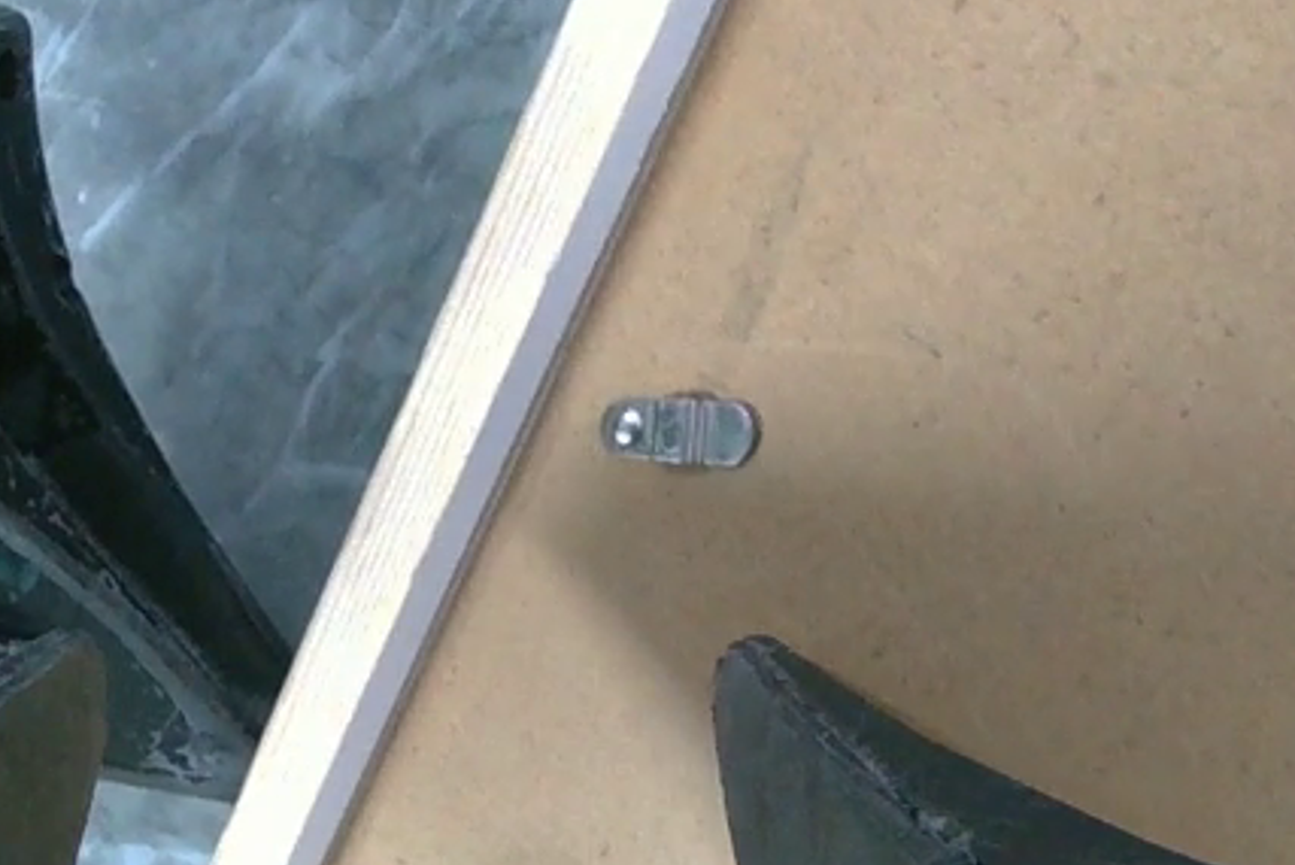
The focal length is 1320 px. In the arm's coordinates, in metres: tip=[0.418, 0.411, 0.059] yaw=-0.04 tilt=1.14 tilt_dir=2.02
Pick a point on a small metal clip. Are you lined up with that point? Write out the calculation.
Small metal clip: pixel (680, 429)
Where the gripper would land, going straight down: (588, 651)
Gap right in the image ≈ 0.017 m
Gap up in the image ≈ 0.028 m
Image right, in the arm's axes = (cos(yaw), sin(yaw)) = (cos(-0.04), sin(-0.04)) = (0.999, -0.040)
Image up, in the arm's axes = (-sin(yaw), cos(yaw)) = (0.040, 0.999)
Move = gap right * image right + gap up * image up = 0.017 * (0.999, -0.040) + 0.028 * (0.040, 0.999) = (0.018, 0.027) m
Goal = tip + move = (0.418, 0.411) + (0.018, 0.027) = (0.436, 0.438) m
Distance to move = sqrt(0.018^2 + 0.027^2) = 0.032 m
Lined up (within 0.02 m)? 0.032 >= 0.02, so no
